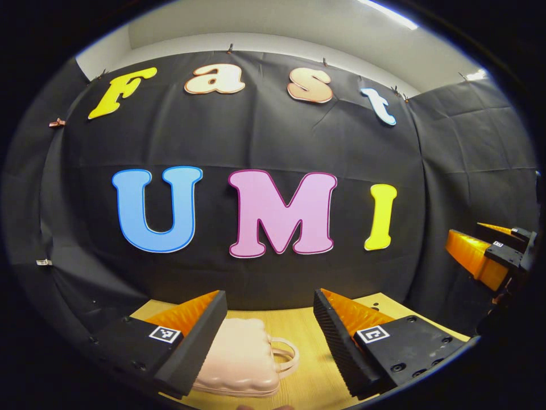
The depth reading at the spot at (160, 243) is 520 mm.
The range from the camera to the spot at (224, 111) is 584 mm.
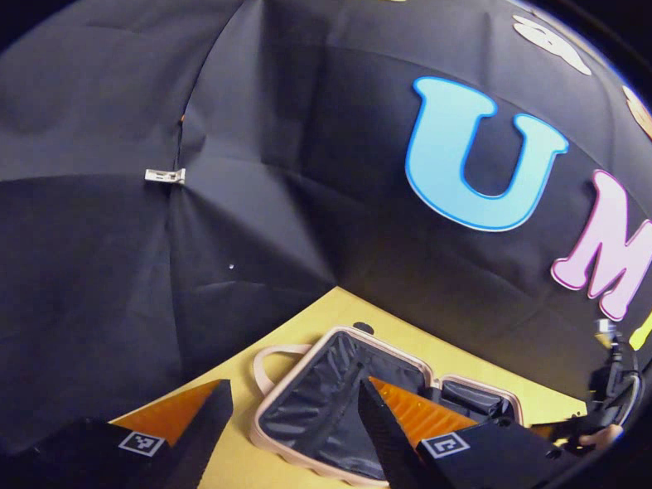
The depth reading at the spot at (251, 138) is 537 mm.
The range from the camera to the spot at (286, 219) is 658 mm.
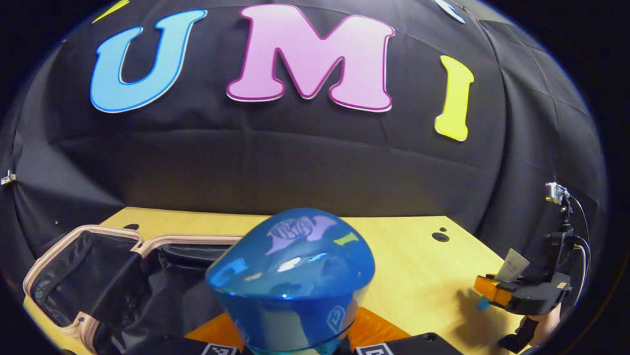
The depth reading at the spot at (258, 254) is 65 mm.
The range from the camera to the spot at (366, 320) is 88 mm.
